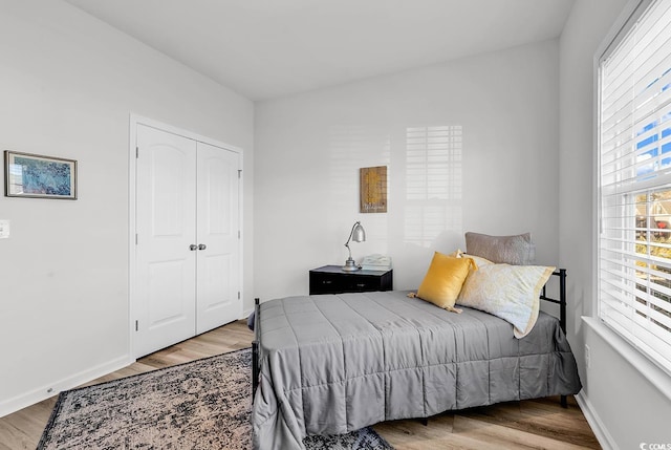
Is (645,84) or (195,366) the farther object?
(195,366)

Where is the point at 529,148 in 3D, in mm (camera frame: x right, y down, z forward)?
(1679, -661, 2848)

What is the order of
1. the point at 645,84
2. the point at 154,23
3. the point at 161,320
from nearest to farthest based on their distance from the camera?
the point at 645,84
the point at 154,23
the point at 161,320

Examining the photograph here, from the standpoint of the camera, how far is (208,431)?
1.86 metres

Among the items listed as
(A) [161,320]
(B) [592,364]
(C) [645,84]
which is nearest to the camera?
(C) [645,84]

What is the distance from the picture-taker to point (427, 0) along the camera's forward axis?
7.50 ft

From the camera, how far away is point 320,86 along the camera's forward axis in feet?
12.2

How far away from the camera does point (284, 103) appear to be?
13.1 ft

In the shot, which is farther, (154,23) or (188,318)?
(188,318)

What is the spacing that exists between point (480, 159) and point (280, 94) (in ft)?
7.88

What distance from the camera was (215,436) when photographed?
1.81 meters

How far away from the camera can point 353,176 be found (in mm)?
3609

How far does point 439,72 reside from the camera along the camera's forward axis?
3.18 m

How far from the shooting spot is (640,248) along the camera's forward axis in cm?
158

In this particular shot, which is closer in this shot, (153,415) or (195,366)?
(153,415)

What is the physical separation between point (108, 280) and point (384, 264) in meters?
2.42

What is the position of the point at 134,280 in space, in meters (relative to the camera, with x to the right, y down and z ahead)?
(-1.73, 0.48, 2.83)

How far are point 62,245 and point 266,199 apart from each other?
2121 mm

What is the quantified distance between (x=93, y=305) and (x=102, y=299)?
7cm

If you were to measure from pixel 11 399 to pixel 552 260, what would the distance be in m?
3.98

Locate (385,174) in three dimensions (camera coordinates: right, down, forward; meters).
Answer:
(0.52, -0.52, 3.43)

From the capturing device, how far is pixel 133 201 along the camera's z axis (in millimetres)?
2805

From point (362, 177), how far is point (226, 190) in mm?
1553
